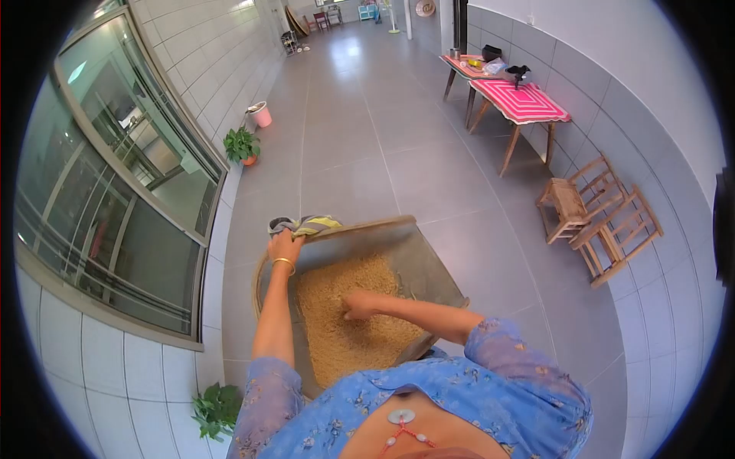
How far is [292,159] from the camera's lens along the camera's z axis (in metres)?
2.32

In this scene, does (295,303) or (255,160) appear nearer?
(295,303)

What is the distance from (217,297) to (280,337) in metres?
1.66

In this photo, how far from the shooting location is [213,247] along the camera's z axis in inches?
65.45

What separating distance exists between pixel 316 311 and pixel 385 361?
26.2 centimetres

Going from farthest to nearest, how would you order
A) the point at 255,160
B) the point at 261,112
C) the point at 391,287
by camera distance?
the point at 261,112, the point at 255,160, the point at 391,287

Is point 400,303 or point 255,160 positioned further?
point 255,160

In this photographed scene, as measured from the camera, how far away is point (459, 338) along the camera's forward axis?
368 mm

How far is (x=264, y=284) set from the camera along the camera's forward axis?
562mm

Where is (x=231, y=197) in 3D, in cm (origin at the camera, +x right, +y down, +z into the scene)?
(-144.4, -31.3, 208.3)

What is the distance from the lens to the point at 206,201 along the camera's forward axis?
1.89 metres

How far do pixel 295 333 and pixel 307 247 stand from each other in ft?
0.84

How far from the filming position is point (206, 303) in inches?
55.76

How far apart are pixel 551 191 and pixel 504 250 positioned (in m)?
0.62

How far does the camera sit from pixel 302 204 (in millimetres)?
1971

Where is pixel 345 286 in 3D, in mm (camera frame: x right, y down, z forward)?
(-85, 179, 697)

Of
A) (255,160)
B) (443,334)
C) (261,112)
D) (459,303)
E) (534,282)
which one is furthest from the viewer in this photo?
(261,112)

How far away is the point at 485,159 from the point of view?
6.240 feet

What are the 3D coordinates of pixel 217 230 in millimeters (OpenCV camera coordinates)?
(-1390, 21, 1773)

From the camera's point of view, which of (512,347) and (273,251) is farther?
(273,251)

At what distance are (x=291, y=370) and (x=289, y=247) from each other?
306 mm

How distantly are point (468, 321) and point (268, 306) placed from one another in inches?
14.50

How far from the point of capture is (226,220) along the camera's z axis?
1.93 m
